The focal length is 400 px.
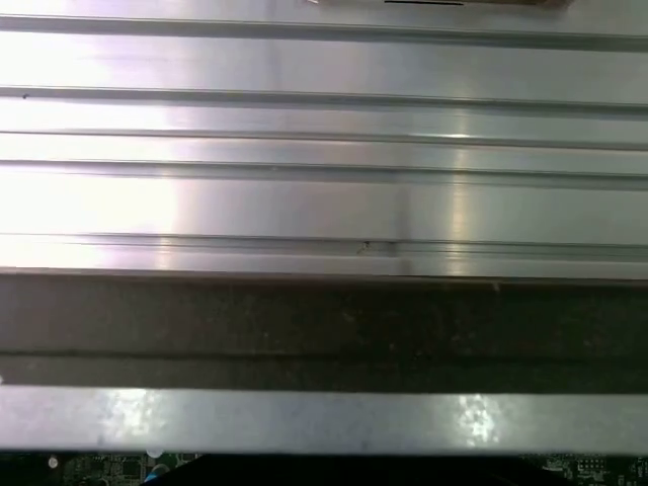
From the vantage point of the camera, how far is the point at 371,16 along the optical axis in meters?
0.213

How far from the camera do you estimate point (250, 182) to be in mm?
215

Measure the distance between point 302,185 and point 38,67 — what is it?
0.154m

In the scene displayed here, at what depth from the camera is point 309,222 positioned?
0.713 ft

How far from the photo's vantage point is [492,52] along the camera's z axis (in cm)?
21.4

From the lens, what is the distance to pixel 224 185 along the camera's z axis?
0.215 m

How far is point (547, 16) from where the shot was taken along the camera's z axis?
21.4cm

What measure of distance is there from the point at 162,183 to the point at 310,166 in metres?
0.080

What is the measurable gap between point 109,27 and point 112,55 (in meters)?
0.014

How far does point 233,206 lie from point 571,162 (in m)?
0.184

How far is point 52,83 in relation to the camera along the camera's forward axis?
8.32 inches

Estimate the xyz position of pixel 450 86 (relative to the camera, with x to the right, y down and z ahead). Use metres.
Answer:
(0.068, -0.086, 0.214)

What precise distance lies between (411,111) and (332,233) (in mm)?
77

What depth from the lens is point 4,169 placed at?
21.3 centimetres

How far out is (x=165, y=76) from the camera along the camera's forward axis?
0.211 meters

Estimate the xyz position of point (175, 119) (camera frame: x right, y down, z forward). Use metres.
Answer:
(-0.079, -0.068, 0.212)

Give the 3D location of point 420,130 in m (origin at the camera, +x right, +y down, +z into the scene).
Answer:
(0.051, -0.063, 0.213)

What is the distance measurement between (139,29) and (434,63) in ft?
0.522
